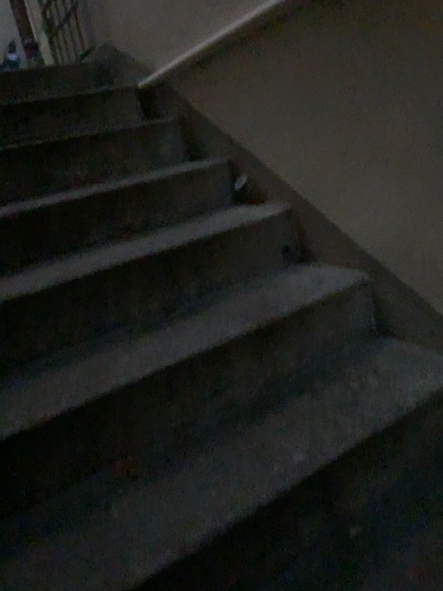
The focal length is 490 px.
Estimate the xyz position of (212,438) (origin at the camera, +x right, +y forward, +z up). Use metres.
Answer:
(-0.02, 1.12, -0.34)

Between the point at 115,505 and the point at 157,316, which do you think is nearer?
the point at 115,505

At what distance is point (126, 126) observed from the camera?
2029 mm

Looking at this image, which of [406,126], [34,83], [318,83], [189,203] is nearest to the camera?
[406,126]

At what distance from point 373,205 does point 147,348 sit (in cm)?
71

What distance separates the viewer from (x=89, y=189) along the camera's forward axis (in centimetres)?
162

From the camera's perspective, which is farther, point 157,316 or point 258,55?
point 258,55

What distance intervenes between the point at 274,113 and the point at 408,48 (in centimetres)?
54

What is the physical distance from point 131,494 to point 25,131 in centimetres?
152

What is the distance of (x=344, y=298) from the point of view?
1.40m

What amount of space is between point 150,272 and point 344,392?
0.63m

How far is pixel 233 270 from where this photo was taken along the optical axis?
1.57 meters

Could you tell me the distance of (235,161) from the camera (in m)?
1.85

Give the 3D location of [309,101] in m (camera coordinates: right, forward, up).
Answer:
(0.25, 1.42, 0.54)

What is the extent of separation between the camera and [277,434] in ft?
3.62

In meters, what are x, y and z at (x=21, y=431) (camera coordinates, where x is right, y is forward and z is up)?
(-0.40, 1.00, -0.29)

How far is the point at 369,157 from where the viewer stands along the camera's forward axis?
50.8 inches

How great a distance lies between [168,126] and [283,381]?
127 centimetres

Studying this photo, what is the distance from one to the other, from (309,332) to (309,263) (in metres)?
0.34

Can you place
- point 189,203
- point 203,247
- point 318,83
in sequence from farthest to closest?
point 189,203
point 203,247
point 318,83

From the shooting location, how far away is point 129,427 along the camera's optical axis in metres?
1.11

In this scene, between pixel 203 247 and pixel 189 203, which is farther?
pixel 189 203

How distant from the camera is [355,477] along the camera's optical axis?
1.06 m
